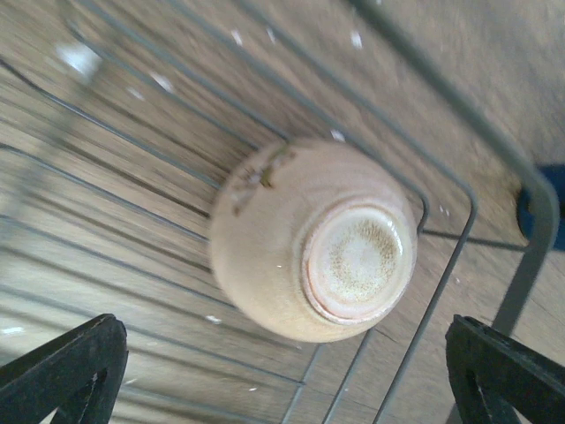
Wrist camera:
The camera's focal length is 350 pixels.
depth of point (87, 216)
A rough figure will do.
19 centimeters
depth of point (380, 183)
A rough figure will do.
16 centimeters
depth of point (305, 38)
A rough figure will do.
23 centimeters
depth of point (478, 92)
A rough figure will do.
29 centimeters
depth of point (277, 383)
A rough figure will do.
25 centimeters
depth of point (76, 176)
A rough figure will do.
18 centimeters
